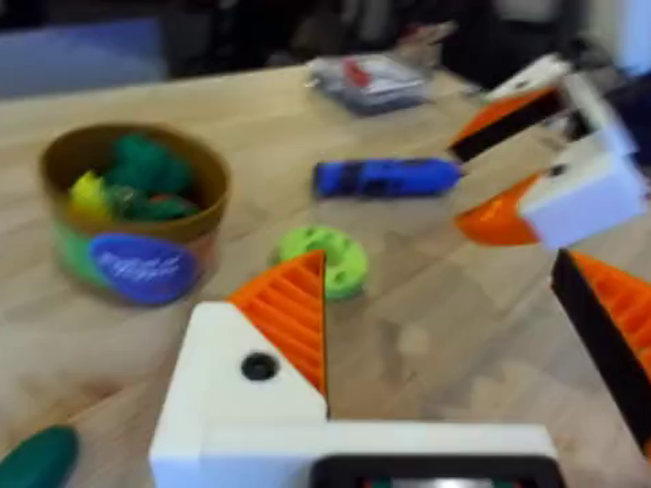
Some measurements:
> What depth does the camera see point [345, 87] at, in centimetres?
78.3
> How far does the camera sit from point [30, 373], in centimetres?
33.4
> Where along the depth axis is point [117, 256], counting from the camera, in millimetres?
347
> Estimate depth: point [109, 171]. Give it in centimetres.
42.0
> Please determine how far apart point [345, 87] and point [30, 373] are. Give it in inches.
23.9
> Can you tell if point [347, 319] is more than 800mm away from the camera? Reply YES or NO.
NO
